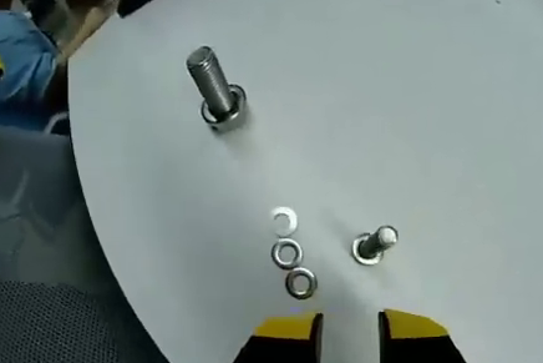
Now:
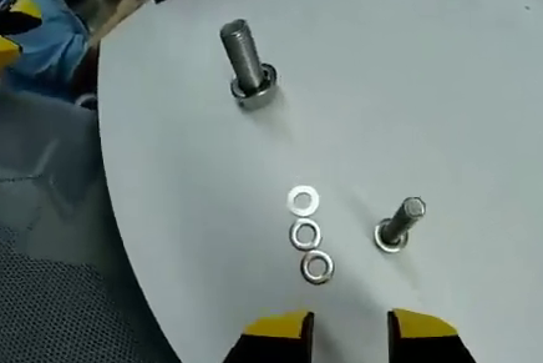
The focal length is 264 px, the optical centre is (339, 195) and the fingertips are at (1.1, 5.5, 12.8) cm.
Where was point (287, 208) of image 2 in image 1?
[266, 229]
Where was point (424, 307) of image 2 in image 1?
[412, 307]
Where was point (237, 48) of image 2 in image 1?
[205, 78]
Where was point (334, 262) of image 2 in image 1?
[316, 278]
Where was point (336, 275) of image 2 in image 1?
[320, 289]
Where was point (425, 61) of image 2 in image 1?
[394, 68]
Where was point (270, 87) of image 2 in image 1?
[241, 109]
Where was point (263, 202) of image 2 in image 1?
[242, 223]
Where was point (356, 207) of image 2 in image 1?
[334, 224]
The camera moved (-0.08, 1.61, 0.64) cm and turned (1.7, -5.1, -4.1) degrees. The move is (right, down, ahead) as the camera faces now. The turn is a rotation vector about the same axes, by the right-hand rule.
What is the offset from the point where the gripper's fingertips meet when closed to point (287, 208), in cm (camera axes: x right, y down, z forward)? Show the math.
Same point in image 1: (266, 229)
Lens distortion: small
Corrected for the turn = (266, 229) rotated by (-1.7, 5.1, 4.1) degrees = (288, 232)
Shift in y = 232 - 208 = 24 px
Pixels from centre = 232 - 195 = 37 px
Depth = (focal length · move down - pixels from centre · move ahead) / shift = (264 · 1.61 - 37 · 0.64) / 24 = (425.04 - 23.68) / 24 = 401.36 / 24 = 16.7 cm
Right of the camera = (x - centre x) · depth / focal length = (287 - 339) · 16.7 / 264 = -3.3 cm
Down from the camera = (y - centre y) · depth / focal length = (208 - 195) · 16.7 / 264 = 0.8 cm
Offset = (right, down, depth) - fingertips = (-3.3, 0.8, 16.7) - (1.1, 5.5, 12.8) = (-4.4, -4.7, 3.9) cm
Is that point where the fingertips would close? no
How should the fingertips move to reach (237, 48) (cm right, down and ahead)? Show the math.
Same point in image 1: (205, 78)
Lens distortion: too large to triangulate
Depth ≈ 13.5 cm
Right of the camera ≈ -6.3 cm
Down from the camera ≈ -9.0 cm
Offset = (right, down, depth) - fingertips = (-6.3, -9.0, 13.5) - (1.1, 5.5, 12.8) = (-7.4, -14.5, 0.7) cm
Is that point where the fingertips would close? no
